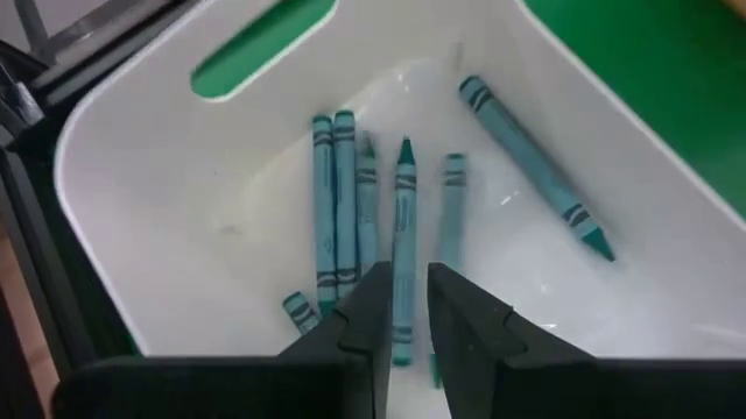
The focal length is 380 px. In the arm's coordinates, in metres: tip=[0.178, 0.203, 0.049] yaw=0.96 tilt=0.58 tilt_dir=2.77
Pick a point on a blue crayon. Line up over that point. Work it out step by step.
Blue crayon: pixel (403, 221)
Where the gripper would land: (418, 282)
Gap right in the image ≈ -0.005 m
Gap up in the image ≈ 0.025 m
Image right, in the arm's axes = (cos(yaw), sin(yaw)) = (cos(0.96), sin(0.96)) = (0.574, 0.819)
Image up, in the arm's axes = (-sin(yaw), cos(yaw)) = (-0.819, 0.574)
Move = gap right × image right + gap up × image up = -0.005 × (0.574, 0.819) + 0.025 × (-0.819, 0.574) = (-0.023, 0.010) m
Target = tip + move = (0.178, 0.203) + (-0.023, 0.010) = (0.155, 0.213) m
Length of the move = √((-0.023)² + 0.010²) = 0.025 m
Already lined up (within 0.02 m)? 0.025 ≥ 0.02, so no
